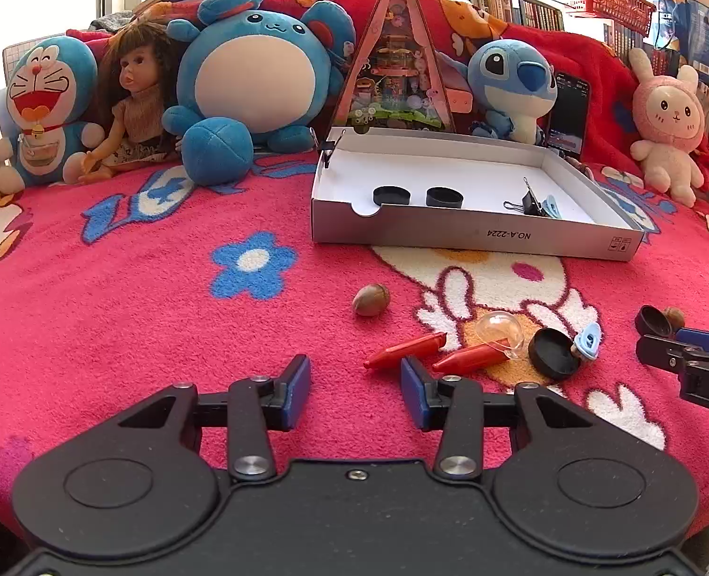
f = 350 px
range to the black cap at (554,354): 0.18 meters
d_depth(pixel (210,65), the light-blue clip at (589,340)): 0.14 meters
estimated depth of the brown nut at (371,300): 0.20 meters
